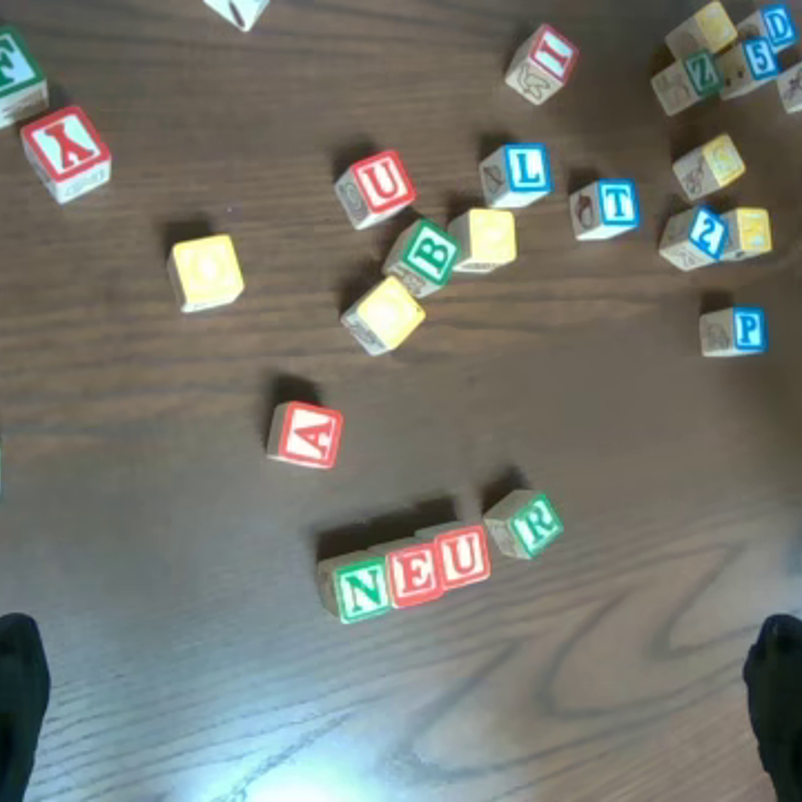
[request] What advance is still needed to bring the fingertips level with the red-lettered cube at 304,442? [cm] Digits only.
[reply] 25.5
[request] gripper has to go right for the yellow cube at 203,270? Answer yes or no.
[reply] no
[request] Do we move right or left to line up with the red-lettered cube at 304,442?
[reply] left
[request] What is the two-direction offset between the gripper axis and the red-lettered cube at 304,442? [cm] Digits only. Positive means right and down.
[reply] -4.4, 11.1
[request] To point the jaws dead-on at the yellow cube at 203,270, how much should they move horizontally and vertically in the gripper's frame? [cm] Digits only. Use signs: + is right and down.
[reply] -9.3, 2.8
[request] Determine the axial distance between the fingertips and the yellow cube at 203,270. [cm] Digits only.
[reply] 28.1
